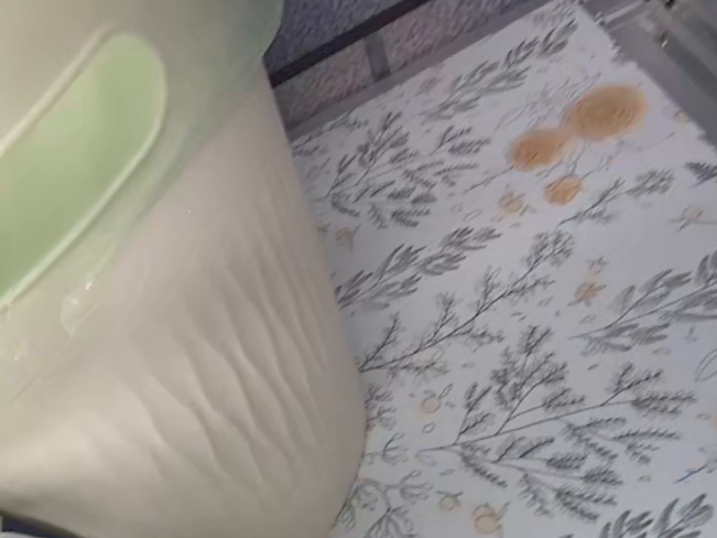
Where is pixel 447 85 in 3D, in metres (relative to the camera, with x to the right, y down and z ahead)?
(0.052, -0.112, 0.570)

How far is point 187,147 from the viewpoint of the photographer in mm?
212

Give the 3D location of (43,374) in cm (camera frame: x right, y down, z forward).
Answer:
(-8.3, 2.5, 18.3)

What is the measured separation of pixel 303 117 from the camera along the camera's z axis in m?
0.623

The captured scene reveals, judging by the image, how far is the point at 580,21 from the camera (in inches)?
22.52

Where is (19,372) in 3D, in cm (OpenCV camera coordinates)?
(-8.6, 2.4, 17.5)

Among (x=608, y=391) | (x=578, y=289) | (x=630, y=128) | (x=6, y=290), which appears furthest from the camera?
(x=630, y=128)

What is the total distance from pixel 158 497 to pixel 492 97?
37.1cm

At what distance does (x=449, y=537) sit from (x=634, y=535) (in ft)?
0.250

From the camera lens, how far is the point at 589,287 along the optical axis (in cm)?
44.1

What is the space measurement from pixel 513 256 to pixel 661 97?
0.126 meters

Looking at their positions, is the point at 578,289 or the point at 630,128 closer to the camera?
the point at 578,289

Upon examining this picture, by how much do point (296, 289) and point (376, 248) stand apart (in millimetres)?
192

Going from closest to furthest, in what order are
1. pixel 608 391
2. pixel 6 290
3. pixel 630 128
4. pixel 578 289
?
pixel 6 290 < pixel 608 391 < pixel 578 289 < pixel 630 128

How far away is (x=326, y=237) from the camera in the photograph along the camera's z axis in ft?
1.680

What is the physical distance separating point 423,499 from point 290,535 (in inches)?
2.86

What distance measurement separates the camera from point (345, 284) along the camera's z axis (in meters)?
0.483

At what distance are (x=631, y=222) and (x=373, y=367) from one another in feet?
0.499

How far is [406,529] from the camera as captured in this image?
1.229 ft

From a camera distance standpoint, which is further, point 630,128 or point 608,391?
point 630,128

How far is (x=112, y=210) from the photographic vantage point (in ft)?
0.630

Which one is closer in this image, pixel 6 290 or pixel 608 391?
pixel 6 290

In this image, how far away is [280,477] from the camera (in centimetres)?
31.8
